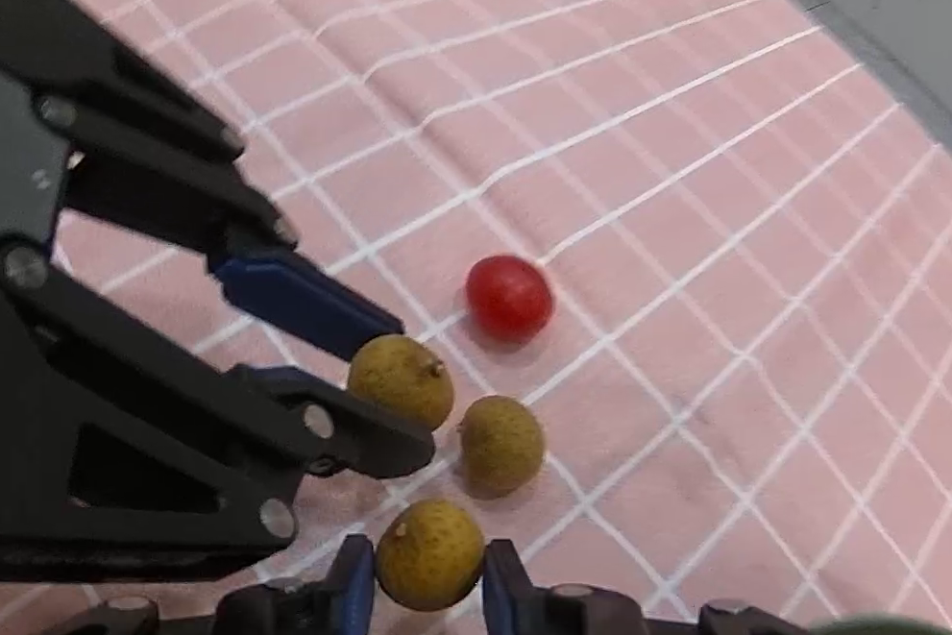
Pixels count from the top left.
<question>Hey, how wide's the tomato located at (507, 291)? (Unit: inches) Leave out the unit.</question>
<answer>1.1</answer>
<question>Would you mind estimating how wide the small brown fruit located at (432, 547) is? (Unit: inches) Leave out the unit.</question>
<answer>0.8</answer>
<question>Using depth, how far is the small brown fruit located at (432, 547) from the tomato located at (507, 291)? (Unit: inches) Leave out the unit.</question>
<answer>4.5</answer>
